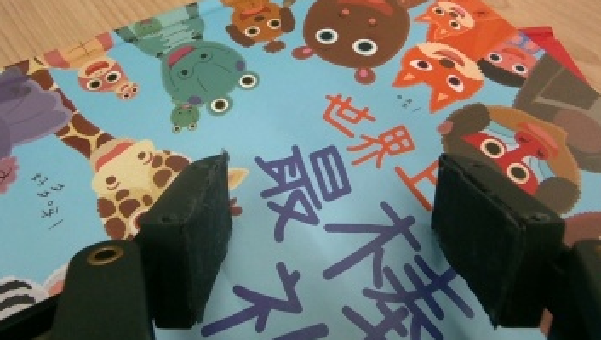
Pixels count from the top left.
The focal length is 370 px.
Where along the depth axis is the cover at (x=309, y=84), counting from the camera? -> 13.4 centimeters
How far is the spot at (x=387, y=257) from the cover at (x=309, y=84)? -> 6.7 centimeters
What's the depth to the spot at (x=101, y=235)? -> 10.7 centimeters
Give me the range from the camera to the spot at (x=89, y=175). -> 11.6 centimeters
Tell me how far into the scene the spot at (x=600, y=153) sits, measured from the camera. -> 11.8 centimeters
